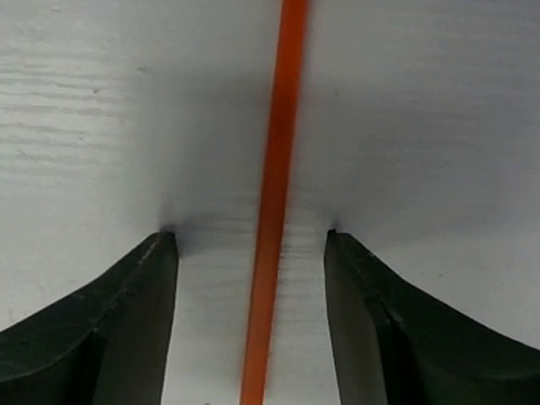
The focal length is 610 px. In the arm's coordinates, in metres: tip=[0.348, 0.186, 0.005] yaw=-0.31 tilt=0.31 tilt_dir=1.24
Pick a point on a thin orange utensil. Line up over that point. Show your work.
Thin orange utensil: pixel (250, 378)
Where the gripper would land: (248, 244)
Gap right in the image ≈ 0.001 m
Gap up in the image ≈ -0.048 m
Image right, in the arm's axes = (cos(yaw), sin(yaw)) = (cos(-0.31), sin(-0.31)) = (0.952, -0.305)
Image up, in the arm's axes = (-sin(yaw), cos(yaw)) = (0.305, 0.952)
Move = gap right * image right + gap up * image up = 0.001 * (0.952, -0.305) + (-0.048) * (0.305, 0.952) = (-0.014, -0.046) m
Goal = tip + move = (0.348, 0.186) + (-0.014, -0.046) = (0.334, 0.140) m
Length of the move = sqrt((-0.014)^2 + (-0.046)^2) = 0.048 m
Lined up to begin with (within 0.02 m)? 0.048 >= 0.02, so no
